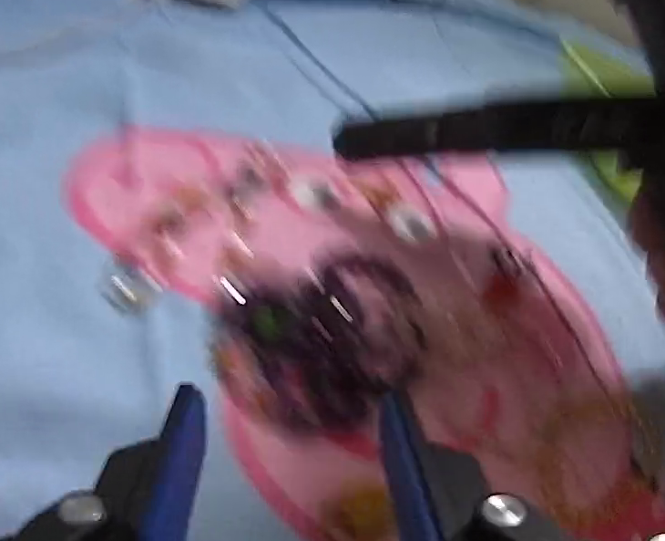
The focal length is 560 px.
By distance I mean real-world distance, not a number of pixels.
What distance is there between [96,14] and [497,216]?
265 millimetres

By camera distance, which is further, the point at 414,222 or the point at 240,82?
the point at 240,82

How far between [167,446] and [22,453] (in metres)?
0.067

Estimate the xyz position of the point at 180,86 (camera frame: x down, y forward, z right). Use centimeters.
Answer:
(-9.5, 27.1, -7.7)

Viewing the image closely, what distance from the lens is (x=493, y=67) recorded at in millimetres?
434

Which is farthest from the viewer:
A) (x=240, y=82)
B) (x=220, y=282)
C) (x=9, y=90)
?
(x=240, y=82)

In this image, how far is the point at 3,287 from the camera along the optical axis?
0.526 ft

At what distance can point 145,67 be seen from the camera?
27.4 cm

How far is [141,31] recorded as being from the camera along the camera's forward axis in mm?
301

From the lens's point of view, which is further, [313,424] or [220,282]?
[220,282]

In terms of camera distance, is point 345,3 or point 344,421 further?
point 345,3

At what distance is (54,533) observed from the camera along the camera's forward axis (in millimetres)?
67

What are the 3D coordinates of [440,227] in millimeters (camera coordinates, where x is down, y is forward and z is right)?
(-20, 254, 50)

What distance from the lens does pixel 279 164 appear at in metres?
0.249

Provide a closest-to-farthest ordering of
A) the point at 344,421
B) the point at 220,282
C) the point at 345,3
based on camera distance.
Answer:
the point at 344,421, the point at 220,282, the point at 345,3

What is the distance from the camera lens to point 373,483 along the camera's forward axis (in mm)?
159

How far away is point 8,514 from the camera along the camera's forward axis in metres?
0.116

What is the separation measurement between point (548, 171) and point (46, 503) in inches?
12.67

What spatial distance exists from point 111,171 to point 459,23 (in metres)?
0.361

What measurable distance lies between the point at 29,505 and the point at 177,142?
167 mm

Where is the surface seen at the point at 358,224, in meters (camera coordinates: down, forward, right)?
(-0.019, 0.237, 0.011)

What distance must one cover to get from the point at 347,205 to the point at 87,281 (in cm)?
11.6

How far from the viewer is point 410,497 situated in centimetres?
9.0
